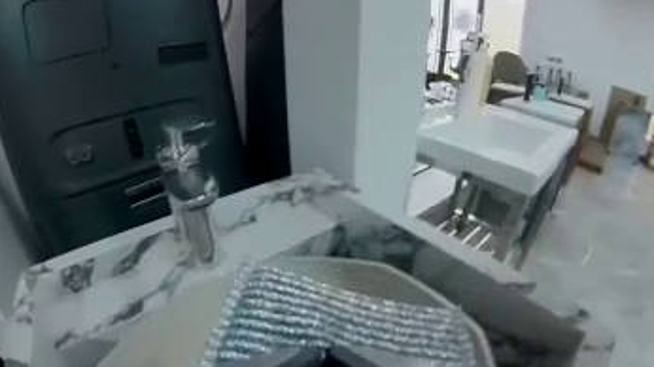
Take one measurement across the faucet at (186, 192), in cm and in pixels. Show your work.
Real span ≈ 5.2 cm
Endpoints: (168, 194), (217, 191)
Span in the image = √((217 − 168)² + (194 − 191)²) = 49 px
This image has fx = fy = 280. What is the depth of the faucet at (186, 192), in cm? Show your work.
Depth = focal length × real span ÷ span in the image = 280 × 5.2 ÷ 49 = 29.7 cm
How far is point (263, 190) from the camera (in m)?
0.420
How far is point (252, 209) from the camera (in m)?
0.407
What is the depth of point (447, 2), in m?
4.336
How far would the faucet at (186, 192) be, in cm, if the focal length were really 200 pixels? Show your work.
Depth = focal length × real span ÷ span in the image = 200 × 5.2 ÷ 49 = 21.2 cm
